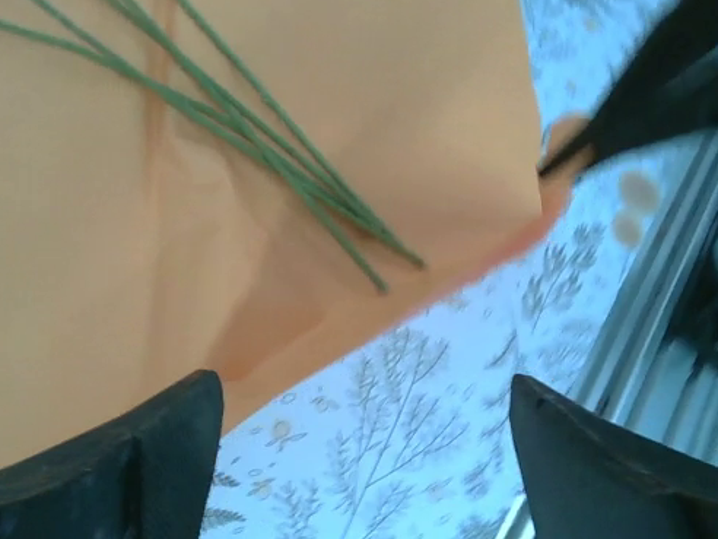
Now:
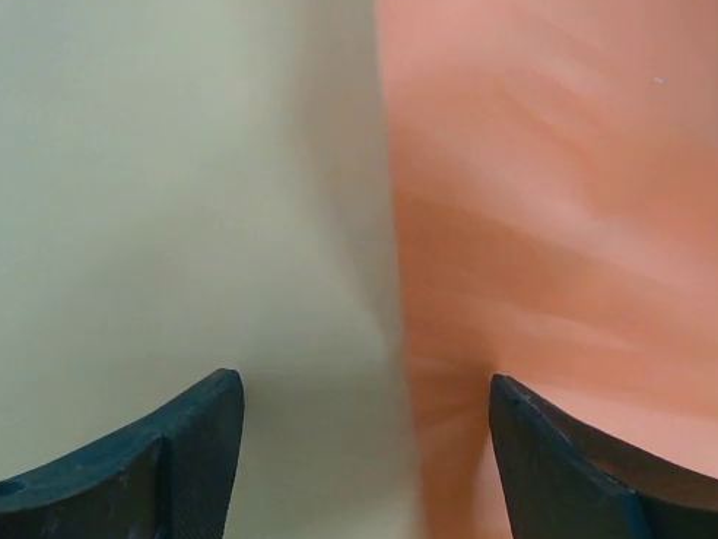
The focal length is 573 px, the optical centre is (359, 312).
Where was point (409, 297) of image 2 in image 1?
[251, 309]
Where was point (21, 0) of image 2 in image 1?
[50, 193]
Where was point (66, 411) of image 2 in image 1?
[78, 380]
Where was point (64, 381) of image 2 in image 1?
[77, 366]
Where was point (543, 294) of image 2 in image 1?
[317, 303]
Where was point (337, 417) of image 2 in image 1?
[222, 370]
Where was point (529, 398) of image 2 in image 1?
on the gripper
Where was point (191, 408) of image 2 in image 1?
on the gripper
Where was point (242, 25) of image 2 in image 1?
[158, 197]
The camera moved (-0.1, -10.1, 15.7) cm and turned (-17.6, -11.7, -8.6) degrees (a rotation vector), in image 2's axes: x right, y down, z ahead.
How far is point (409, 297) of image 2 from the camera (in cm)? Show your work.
Match in image 1: (251, 309)
Lens distortion: small
Corrected for the turn = (251, 309) rotated by (17.6, 11.7, 8.6) degrees = (383, 120)
Shift in y = 120 − 297 = -177 px
Pixels from centre = 120 − 312 = -192 px
Depth = (focal length × move down − pixels from centre × move ahead) / shift = (573 × (-10.1) − (-192) × 15.7) / (-177) = (-5787.3 − (-3014.4)) / (-177) = -2772.9 / (-177) = 15.7 cm
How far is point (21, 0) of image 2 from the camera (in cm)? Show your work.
Match in image 1: (50, 193)
Lens distortion: small
Corrected for the turn = (50, 193) rotated by (17.6, 11.7, 8.6) degrees = (194, -30)
Shift in x = 194 − 21 = 173 px
Pixels from centre = 194 − 359 = -165 px
Depth = (focal length × move right − pixels from centre × move ahead) / shift = (573 × (-0.1) − (-165) × 15.7) / 173 = (-57.3 − (-2590.5)) / 173 = 2533.2 / 173 = 14.6 cm
